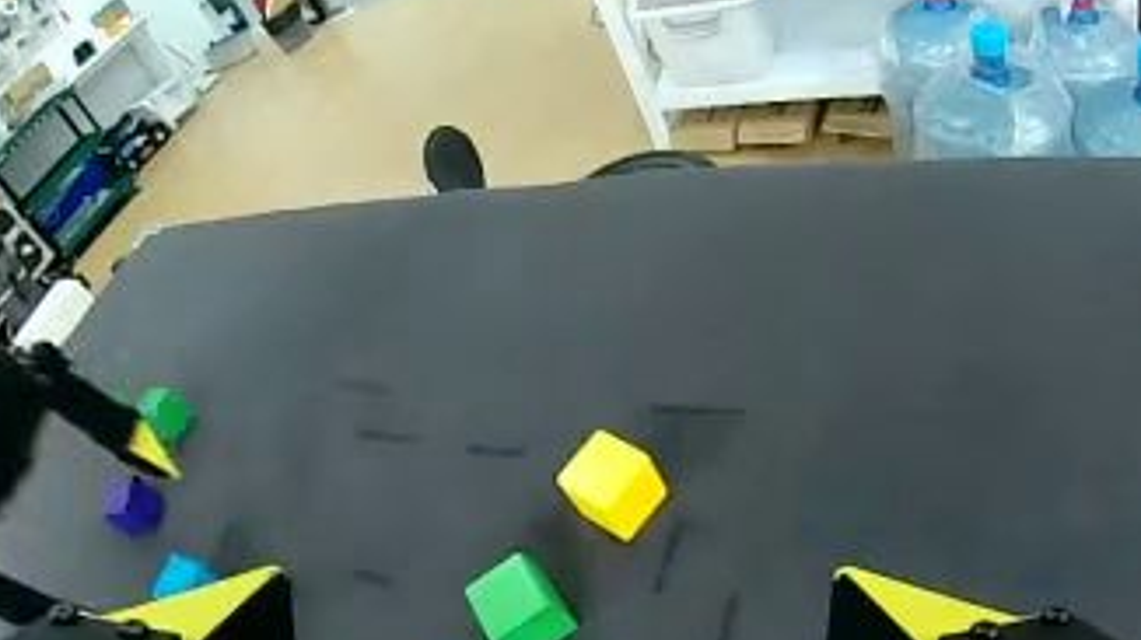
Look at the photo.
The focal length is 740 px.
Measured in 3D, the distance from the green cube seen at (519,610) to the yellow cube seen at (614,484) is 64 mm.
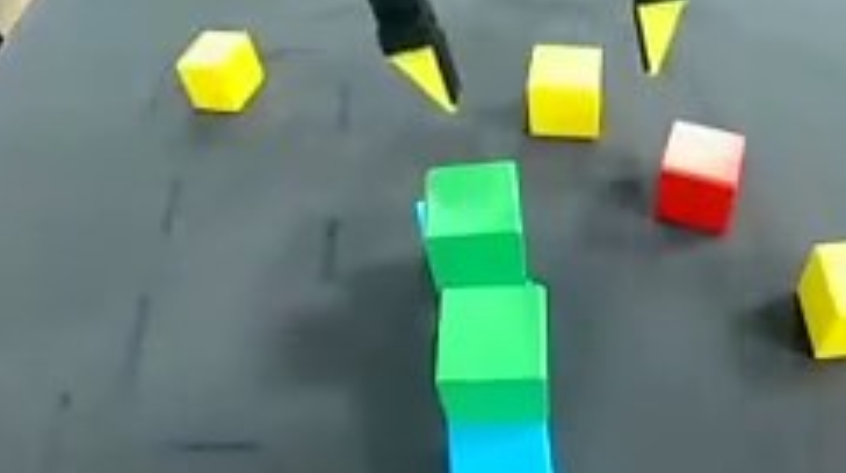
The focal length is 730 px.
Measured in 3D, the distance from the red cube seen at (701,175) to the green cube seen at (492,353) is 119 mm.
